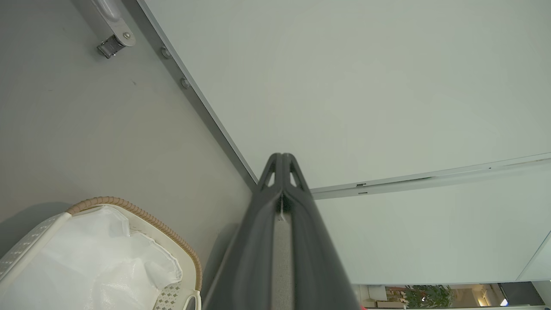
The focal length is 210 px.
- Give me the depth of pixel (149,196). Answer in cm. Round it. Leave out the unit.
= 56
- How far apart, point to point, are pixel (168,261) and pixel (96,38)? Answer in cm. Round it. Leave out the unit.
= 58
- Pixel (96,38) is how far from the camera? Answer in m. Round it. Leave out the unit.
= 0.50
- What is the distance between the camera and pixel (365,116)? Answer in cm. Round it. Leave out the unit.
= 67
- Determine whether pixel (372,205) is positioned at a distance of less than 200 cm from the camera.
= Yes
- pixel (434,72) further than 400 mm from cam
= Yes
